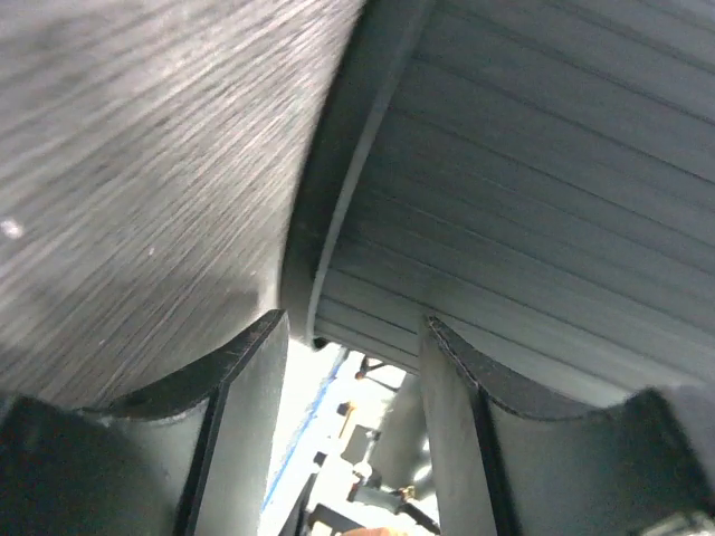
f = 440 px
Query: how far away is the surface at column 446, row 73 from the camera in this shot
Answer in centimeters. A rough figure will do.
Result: 13 centimeters
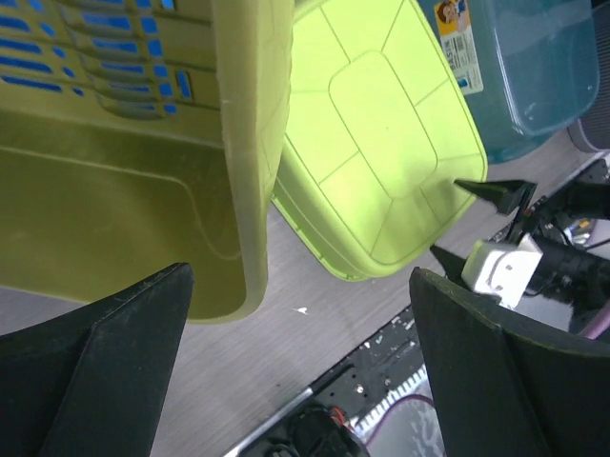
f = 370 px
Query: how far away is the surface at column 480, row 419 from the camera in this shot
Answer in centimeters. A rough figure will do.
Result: 9 centimeters
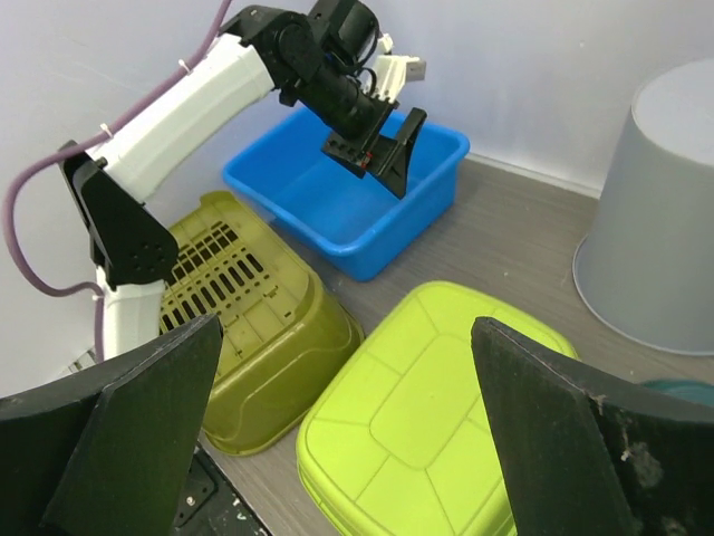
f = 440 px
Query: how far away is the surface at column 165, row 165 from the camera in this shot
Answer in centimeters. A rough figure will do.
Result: 41 centimeters
